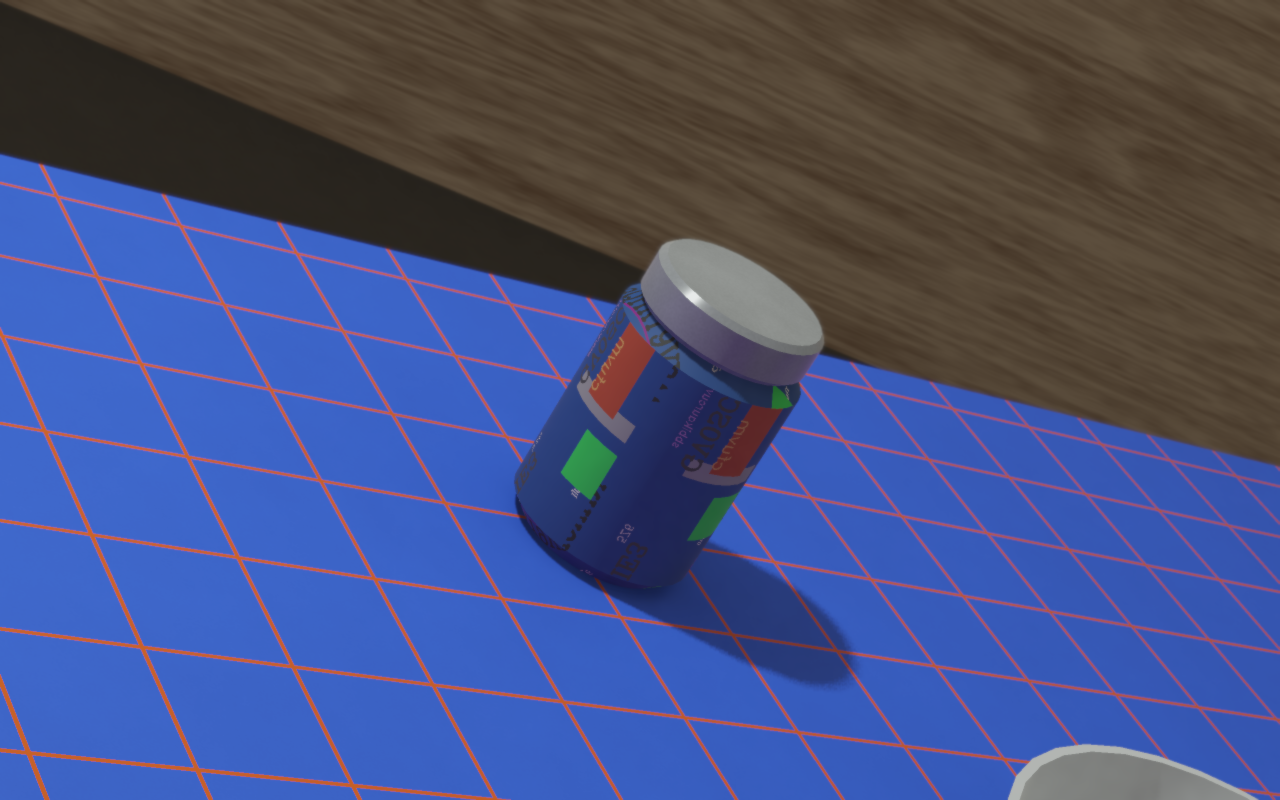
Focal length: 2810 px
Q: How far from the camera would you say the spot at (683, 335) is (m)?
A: 0.815m
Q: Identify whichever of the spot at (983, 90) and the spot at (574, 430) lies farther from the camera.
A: The spot at (983, 90)
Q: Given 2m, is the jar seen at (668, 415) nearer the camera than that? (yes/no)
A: Yes
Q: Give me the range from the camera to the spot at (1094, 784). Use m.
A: 0.806m
